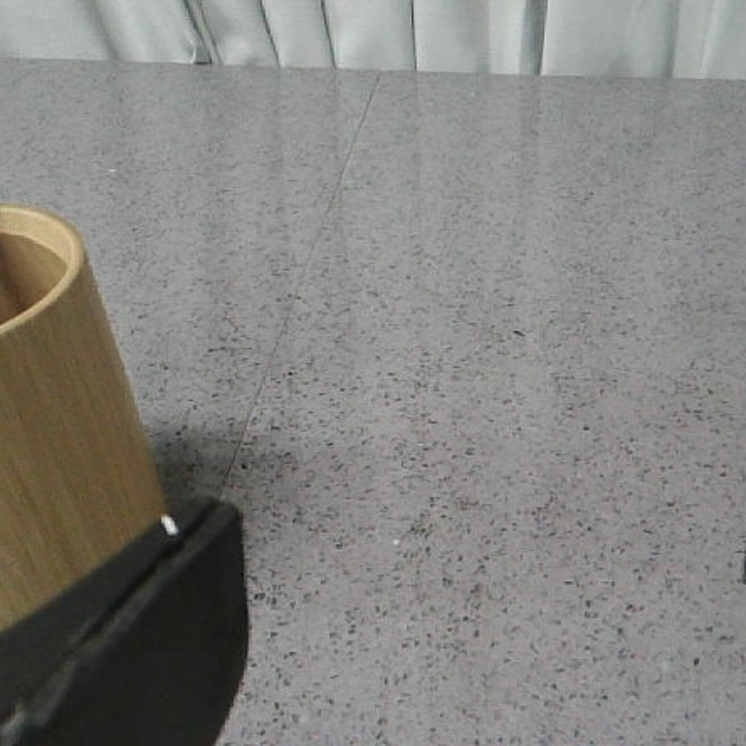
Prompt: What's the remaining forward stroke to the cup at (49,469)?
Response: 4.8 inches along the approach axis.

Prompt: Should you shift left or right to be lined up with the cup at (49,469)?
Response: I'd say left.

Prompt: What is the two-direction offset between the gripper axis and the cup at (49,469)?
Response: Go 5.2 inches to the left and 2.3 inches down.

